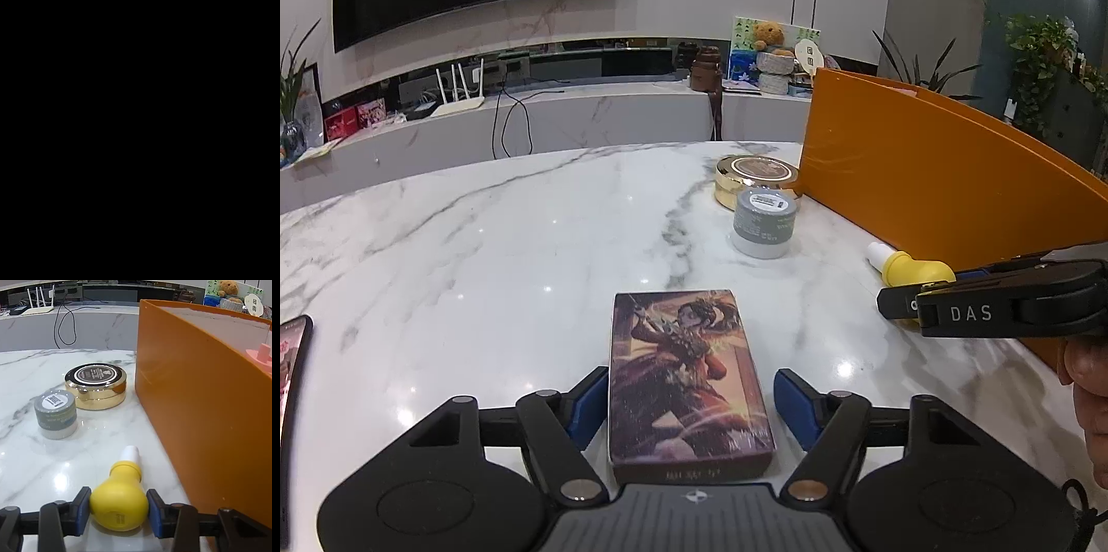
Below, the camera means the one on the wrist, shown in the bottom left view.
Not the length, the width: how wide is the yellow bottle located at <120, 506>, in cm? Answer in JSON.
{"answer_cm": 2.9}

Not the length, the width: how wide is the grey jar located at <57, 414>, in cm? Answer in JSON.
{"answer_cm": 3.9}

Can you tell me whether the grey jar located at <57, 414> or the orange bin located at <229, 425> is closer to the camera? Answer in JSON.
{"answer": "orange bin"}

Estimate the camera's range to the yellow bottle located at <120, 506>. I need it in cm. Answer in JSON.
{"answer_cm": 11.1}

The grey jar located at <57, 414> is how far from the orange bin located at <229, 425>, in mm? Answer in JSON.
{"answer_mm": 148}

